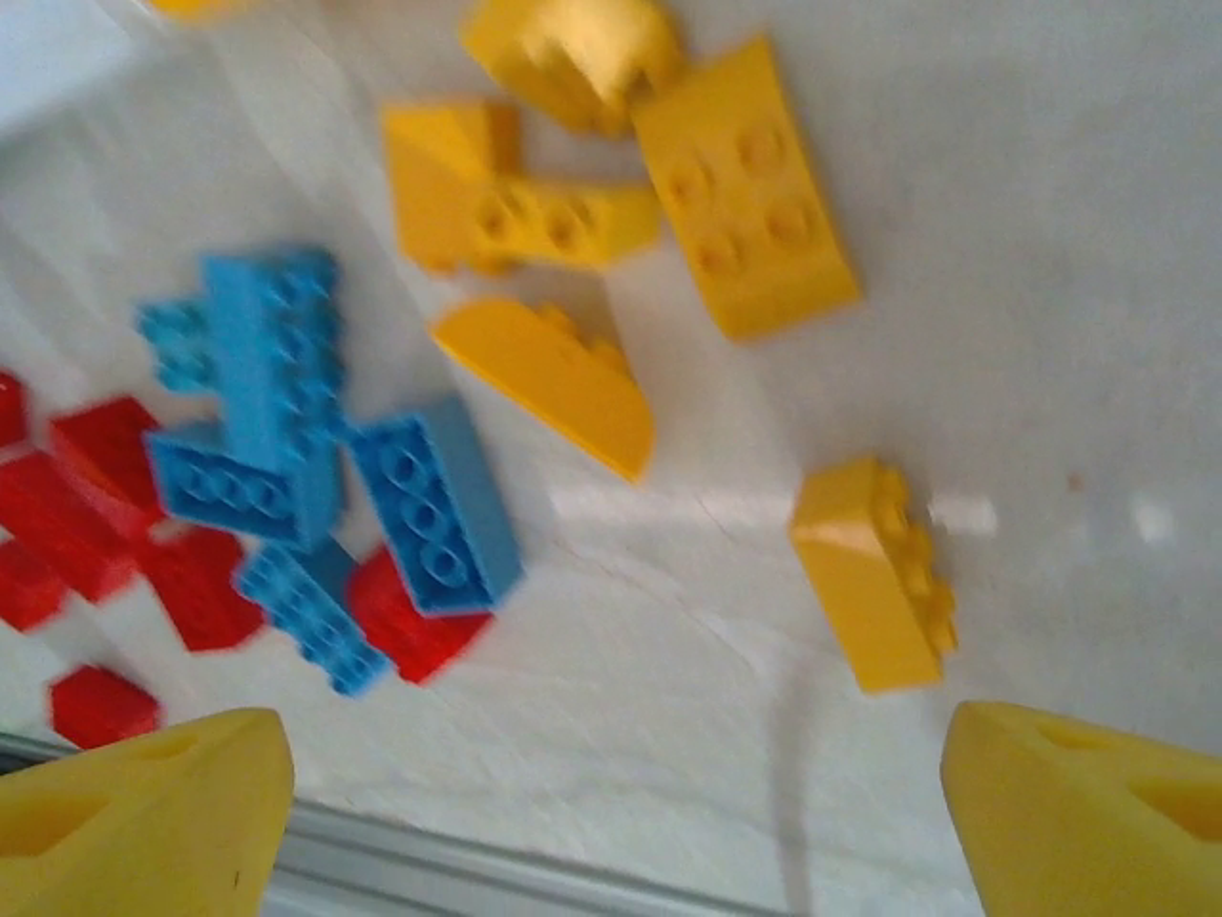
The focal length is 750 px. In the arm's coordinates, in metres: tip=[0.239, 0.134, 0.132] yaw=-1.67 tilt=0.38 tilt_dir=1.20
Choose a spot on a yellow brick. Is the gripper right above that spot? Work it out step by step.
Yellow brick: at (524, 352)
Spot straight below the gripper: (774, 441)
Gap right in the picture: about -0.056 m
Gap up in the picture: about 0.027 m
Picture right, in the arm's axes = (cos(yaw), sin(yaw)) = (cos(-1.67), sin(-1.67)) = (-0.099, -0.995)
Picture up, in the arm's axes = (-sin(yaw), cos(yaw)) = (0.995, -0.099)
Move = gap right * picture right + gap up * picture up = -0.056 * (-0.099, -0.995) + 0.027 * (0.995, -0.099) = (0.032, 0.053) m
New position = tip + move = (0.239, 0.134) + (0.032, 0.053) = (0.271, 0.187) m
Length of the move = sqrt(0.032^2 + 0.053^2) = 0.062 m
Lined up (within 0.02 m)? 0.062 >= 0.02, so no
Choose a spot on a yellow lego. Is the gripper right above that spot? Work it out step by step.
Yellow lego: at (718, 138)
Spot straight below the gripper: (774, 441)
Gap right in the picture: about -0.012 m
Gap up in the picture: about 0.073 m
Picture right, in the arm's axes = (cos(yaw), sin(yaw)) = (cos(-1.67), sin(-1.67)) = (-0.099, -0.995)
Picture up, in the arm's axes = (-sin(yaw), cos(yaw)) = (0.995, -0.099)
Move = gap right * picture right + gap up * picture up = -0.012 * (-0.099, -0.995) + 0.073 * (0.995, -0.099) = (0.074, 0.005) m
New position = tip + move = (0.239, 0.134) + (0.074, 0.005) = (0.313, 0.139) m
Length of the move = sqrt(0.074^2 + 0.005^2) = 0.074 m
Lined up (within 0.02 m)? 0.074 >= 0.02, so no
